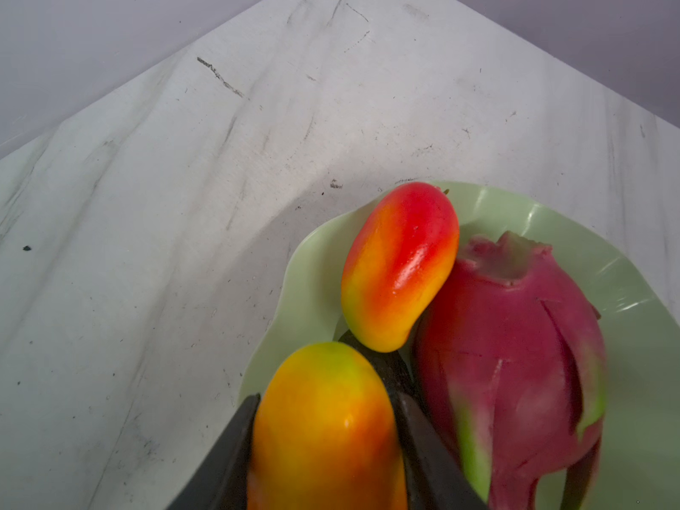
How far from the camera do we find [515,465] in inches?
4.86

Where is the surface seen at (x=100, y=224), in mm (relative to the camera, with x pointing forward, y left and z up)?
(222, 192, 23)

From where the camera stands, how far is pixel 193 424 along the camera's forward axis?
0.18 m

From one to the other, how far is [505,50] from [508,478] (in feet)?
1.23

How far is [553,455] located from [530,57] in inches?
14.20

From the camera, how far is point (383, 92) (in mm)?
288

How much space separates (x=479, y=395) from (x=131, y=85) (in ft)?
1.22

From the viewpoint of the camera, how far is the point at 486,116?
0.28 meters

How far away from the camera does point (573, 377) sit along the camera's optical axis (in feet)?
0.39

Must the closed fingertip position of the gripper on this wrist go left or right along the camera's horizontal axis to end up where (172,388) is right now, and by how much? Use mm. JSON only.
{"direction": "left", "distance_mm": 106}

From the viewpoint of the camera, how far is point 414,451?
73mm

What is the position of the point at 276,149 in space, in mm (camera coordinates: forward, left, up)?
(257, 58, 90)

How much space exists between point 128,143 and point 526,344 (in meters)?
0.32

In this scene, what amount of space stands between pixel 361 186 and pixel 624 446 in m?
0.22

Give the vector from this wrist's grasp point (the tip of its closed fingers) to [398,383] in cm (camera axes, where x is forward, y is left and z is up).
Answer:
(5.5, -3.3, -1.2)

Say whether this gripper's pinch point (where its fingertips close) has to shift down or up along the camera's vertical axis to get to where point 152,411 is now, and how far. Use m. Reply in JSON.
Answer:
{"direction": "down", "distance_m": 0.044}

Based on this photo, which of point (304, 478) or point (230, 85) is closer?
point (304, 478)

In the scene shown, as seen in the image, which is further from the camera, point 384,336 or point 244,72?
point 244,72

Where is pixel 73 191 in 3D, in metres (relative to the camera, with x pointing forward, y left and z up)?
(0.231, 0.222, 0.050)

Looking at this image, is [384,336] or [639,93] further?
[639,93]

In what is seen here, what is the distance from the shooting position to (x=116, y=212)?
22.6 centimetres

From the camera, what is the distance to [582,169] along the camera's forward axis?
26.5 centimetres

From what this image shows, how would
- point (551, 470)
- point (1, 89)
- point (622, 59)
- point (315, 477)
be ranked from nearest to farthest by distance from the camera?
1. point (315, 477)
2. point (551, 470)
3. point (1, 89)
4. point (622, 59)

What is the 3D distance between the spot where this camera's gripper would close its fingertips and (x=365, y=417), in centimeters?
2.7

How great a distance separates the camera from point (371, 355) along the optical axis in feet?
0.50

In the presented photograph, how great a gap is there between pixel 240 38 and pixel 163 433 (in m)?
0.35

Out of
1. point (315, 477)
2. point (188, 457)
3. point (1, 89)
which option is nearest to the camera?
point (315, 477)
